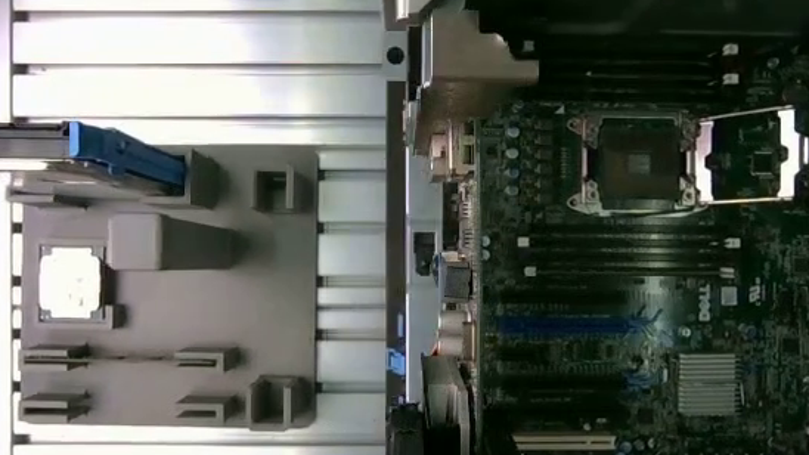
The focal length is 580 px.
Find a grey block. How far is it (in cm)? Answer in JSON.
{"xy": [146, 241], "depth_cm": 28.8}
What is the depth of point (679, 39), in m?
0.414
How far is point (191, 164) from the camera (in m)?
0.391
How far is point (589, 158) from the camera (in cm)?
41.4
